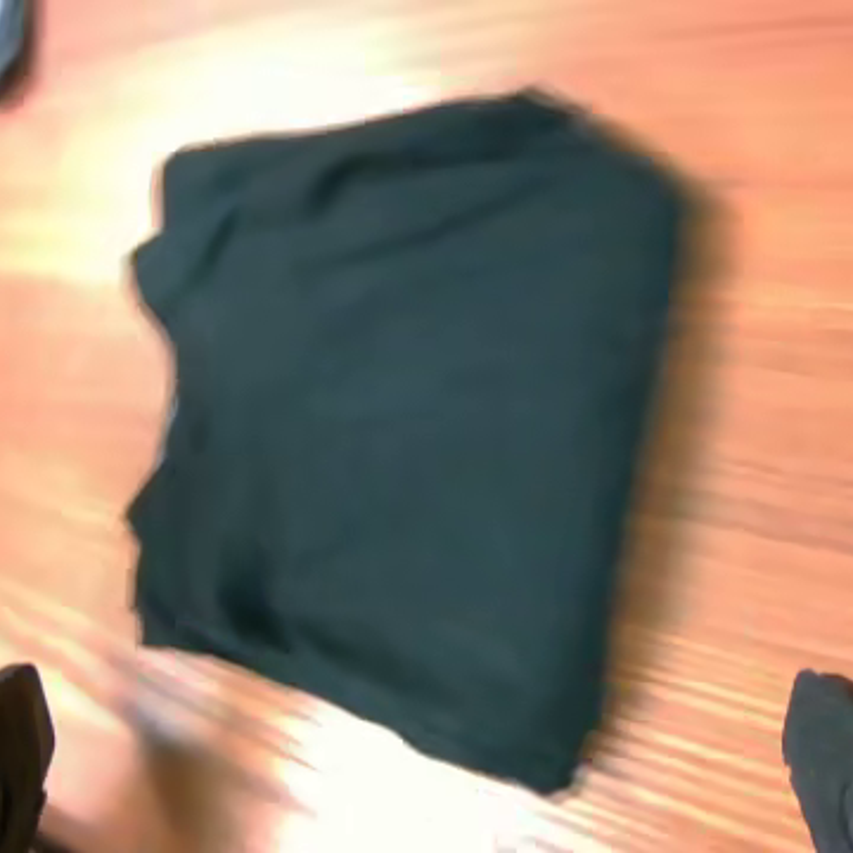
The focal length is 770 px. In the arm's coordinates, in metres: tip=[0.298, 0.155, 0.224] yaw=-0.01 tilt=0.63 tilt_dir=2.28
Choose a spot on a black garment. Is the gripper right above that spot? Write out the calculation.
Black garment: pixel (406, 268)
Where the gripper would land: (689, 528)
Error right in the image ≈ -0.108 m
Error up in the image ≈ 0.107 m
Image right, in the arm's axes = (cos(yaw), sin(yaw)) = (cos(-0.01), sin(-0.01)) = (1.000, -0.010)
Image up, in the arm's axes = (-sin(yaw), cos(yaw)) = (0.010, 1.000)
Move = error right × image right + error up × image up = -0.108 × (1.000, -0.010) + 0.107 × (0.010, 1.000) = (-0.107, 0.108) m
Goal = tip + move = (0.298, 0.155) + (-0.107, 0.108) = (0.191, 0.263) m
Length of the move = √((-0.107)² + 0.108²) = 0.152 m
Lined up (within 0.02 m)? 0.152 ≥ 0.02, so no
